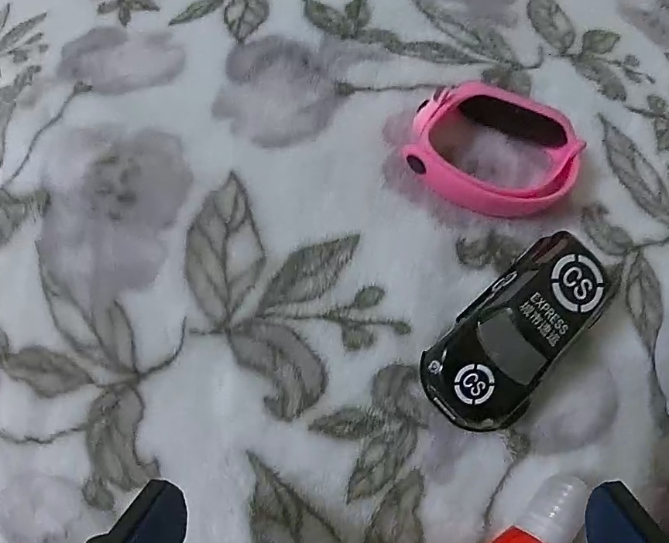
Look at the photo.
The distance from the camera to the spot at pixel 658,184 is 175 mm.
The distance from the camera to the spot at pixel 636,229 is 166 mm.
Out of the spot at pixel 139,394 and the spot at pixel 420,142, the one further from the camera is the spot at pixel 420,142.
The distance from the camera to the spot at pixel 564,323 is 124 mm.
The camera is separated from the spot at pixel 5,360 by 137 mm.
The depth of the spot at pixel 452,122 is 175 mm.
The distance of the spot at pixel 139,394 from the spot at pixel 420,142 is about 123 mm.
